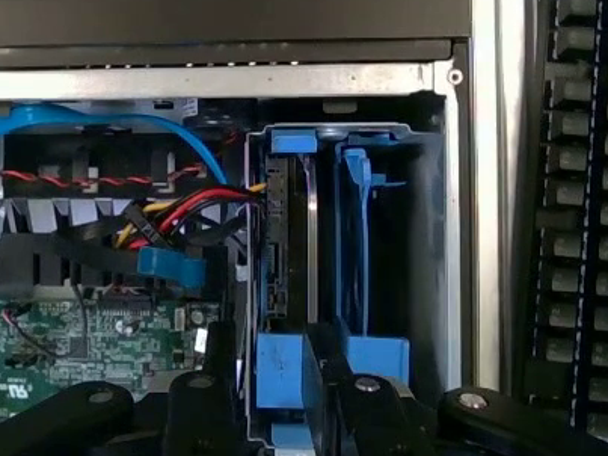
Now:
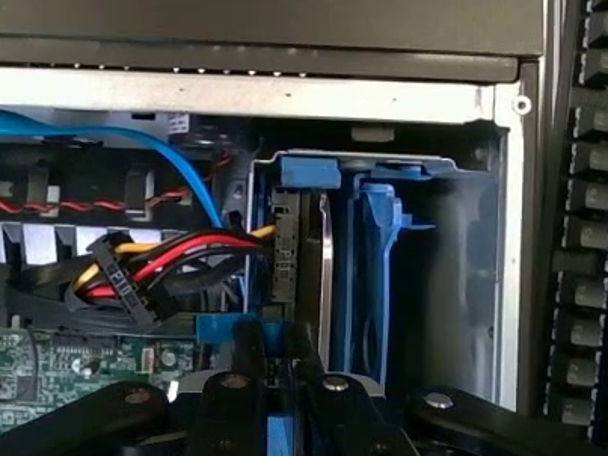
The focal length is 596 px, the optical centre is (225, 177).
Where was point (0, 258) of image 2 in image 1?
[53, 228]
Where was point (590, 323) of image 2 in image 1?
[569, 272]
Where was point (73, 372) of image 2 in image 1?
[116, 331]
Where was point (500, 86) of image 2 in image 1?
[437, 63]
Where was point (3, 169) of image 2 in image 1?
[51, 156]
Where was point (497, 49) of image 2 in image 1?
[432, 33]
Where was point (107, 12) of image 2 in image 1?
[128, 24]
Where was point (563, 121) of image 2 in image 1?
[540, 93]
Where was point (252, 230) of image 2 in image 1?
[249, 187]
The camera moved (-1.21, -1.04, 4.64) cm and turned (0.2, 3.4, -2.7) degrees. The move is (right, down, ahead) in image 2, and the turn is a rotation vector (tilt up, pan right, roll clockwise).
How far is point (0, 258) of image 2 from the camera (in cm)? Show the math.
Match in image 1: (53, 228)
Lens distortion: small
Corrected for the turn = (53, 228) rotated by (-0.2, -3.4, 2.7) degrees = (12, 222)
Parallax in y = 222 - 258 = -36 px
Pixels from centre = 222 - 177 = 45 px
Depth = (focal length * move down - pixels from centre * move ahead) / parallax = (596 * (-1.04) - 45 * 4.64) / (-36) = (-619.84 - 208.8) / (-36) = -828.64 / (-36) = 23.0 cm
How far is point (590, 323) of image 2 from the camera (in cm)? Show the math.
Match in image 1: (569, 272)
Lens distortion: small
Corrected for the turn = (569, 272) rotated by (-0.2, -3.4, 2.7) degrees = (519, 286)
Parallax in x = 519 - 590 = -71 px
Pixels from centre = 519 - 225 = 294 px
Depth = (focal length * move right - pixels from centre * move ahead) / parallax = (596 * (-1.21) - 294 * 4.64) / (-71) = (-721.16 - 1364.16) / (-71) = -2085.32 / (-71) = 29.4 cm
